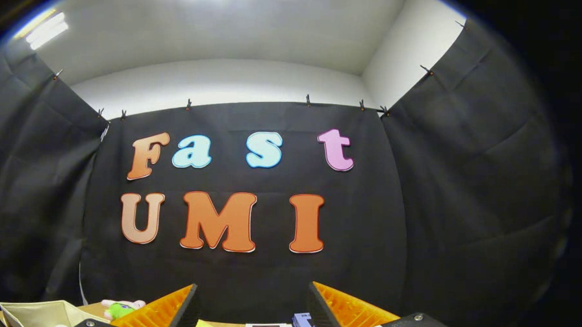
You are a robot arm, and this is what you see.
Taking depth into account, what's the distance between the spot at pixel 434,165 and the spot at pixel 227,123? Approx. 46.6 in.
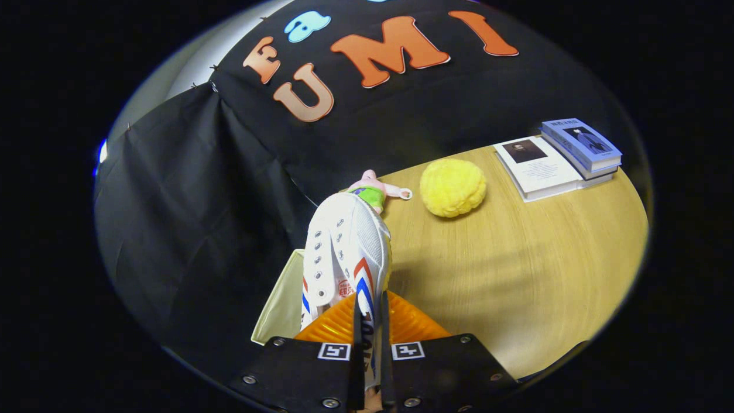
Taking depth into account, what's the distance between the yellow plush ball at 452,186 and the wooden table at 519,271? Approx. 9.5 in.
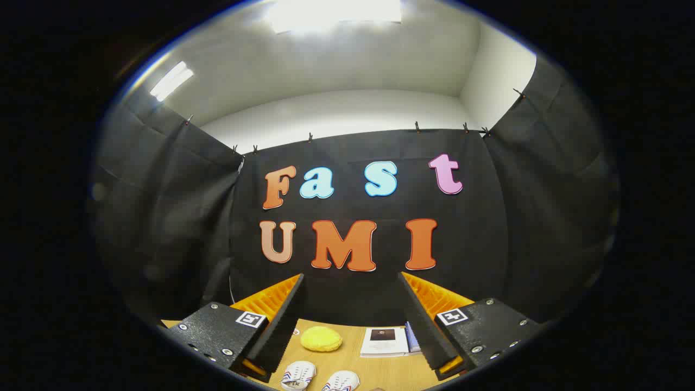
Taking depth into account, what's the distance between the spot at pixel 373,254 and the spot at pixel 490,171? Approx. 36.6 in.
